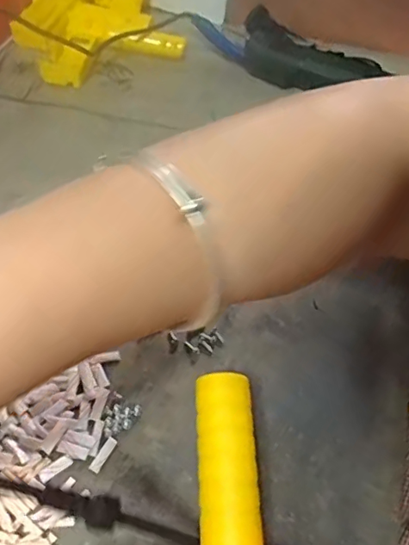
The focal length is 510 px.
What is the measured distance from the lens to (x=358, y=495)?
32.5 centimetres

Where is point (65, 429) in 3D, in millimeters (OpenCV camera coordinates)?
(-92, 103, 332)

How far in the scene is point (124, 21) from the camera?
2.083 feet

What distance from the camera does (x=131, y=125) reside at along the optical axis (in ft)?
1.759

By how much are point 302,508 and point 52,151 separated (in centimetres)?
38.8

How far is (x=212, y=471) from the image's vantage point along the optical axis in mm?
273

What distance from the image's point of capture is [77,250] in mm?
150

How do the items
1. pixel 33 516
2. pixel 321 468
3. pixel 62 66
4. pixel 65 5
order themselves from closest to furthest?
pixel 33 516 → pixel 321 468 → pixel 62 66 → pixel 65 5

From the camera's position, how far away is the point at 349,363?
1.241ft

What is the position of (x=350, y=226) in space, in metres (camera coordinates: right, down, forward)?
(0.058, -0.018, 0.207)

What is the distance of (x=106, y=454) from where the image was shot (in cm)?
32.6

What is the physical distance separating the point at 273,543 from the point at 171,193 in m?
0.234

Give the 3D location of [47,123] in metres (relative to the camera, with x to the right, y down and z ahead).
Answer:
(-0.165, -0.157, 0.531)

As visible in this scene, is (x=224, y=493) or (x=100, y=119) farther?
(x=100, y=119)

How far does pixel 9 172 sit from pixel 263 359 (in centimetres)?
30.0

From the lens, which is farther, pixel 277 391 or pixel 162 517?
pixel 277 391

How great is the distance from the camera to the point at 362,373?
1.229 ft

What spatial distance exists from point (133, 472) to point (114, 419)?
1.44 inches

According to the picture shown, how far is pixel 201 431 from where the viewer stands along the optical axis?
28.7cm

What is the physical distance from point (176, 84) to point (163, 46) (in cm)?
6.6

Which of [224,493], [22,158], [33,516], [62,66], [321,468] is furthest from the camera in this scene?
[62,66]

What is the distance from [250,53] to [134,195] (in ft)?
1.591

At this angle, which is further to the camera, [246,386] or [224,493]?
[246,386]
